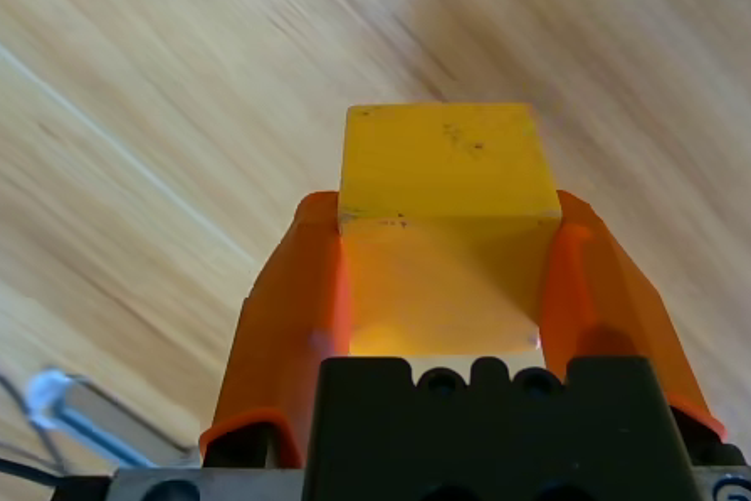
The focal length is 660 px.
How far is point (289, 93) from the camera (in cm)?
20.6
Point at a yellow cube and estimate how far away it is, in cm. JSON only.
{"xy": [451, 209], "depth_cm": 12.0}
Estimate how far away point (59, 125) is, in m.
0.222
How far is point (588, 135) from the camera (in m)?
0.202
